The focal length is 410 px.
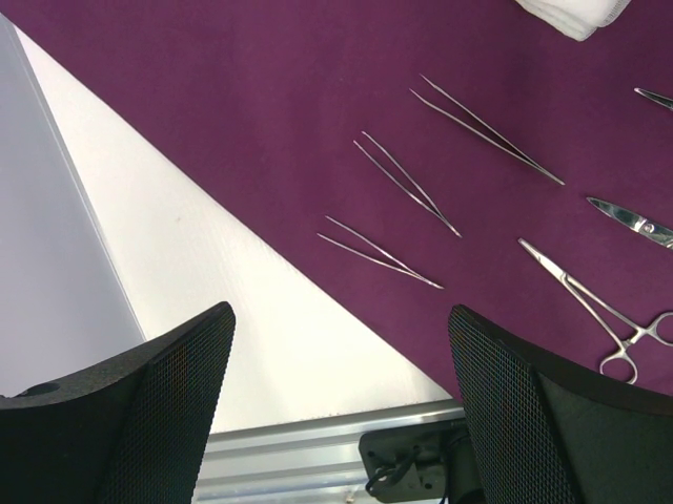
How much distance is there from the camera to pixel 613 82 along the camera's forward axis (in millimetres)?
253

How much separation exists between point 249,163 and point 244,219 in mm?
44

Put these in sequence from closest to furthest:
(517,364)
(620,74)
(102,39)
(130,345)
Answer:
(517,364) → (620,74) → (102,39) → (130,345)

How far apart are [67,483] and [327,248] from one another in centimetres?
25.7

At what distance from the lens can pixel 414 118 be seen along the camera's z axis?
0.910 feet

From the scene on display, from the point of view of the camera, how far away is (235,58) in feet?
0.932

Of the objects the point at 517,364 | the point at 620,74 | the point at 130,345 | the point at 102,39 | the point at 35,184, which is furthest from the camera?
the point at 130,345

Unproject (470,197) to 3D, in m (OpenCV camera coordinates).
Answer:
(0.089, -0.040, 0.287)

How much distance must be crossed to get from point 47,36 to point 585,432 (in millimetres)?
399

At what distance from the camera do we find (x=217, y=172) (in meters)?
0.311

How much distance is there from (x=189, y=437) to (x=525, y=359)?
0.280 feet

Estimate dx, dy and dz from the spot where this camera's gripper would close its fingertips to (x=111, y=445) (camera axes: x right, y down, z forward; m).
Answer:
(-0.039, 0.013, -0.078)

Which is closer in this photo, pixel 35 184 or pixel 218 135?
pixel 218 135

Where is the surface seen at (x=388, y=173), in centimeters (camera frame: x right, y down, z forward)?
(3.2, -5.8, 29.1)

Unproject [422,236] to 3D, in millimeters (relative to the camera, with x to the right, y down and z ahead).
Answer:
(57, -13, 300)

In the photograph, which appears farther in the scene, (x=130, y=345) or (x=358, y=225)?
(x=130, y=345)

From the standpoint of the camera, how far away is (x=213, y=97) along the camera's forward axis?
29.5 cm

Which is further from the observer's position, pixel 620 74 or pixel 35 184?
pixel 35 184

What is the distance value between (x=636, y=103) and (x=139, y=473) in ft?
1.035

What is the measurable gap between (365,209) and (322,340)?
4.58 inches

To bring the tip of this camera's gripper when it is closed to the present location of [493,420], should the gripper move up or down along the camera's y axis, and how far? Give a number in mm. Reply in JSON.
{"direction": "down", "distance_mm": 22}

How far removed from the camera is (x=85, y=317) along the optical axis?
1.185 ft

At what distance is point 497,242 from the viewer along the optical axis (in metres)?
0.293

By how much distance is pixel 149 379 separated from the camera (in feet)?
0.277

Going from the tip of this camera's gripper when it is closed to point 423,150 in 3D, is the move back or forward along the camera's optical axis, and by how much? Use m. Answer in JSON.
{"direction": "forward", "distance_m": 0.133}

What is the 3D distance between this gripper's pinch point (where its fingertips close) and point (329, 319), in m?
0.187

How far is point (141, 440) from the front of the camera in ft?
0.266
